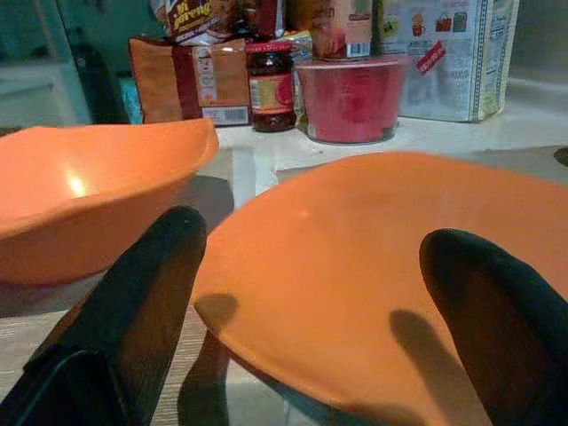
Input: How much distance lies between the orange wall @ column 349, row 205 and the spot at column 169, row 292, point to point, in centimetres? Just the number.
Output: not in view
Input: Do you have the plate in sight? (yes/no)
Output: yes
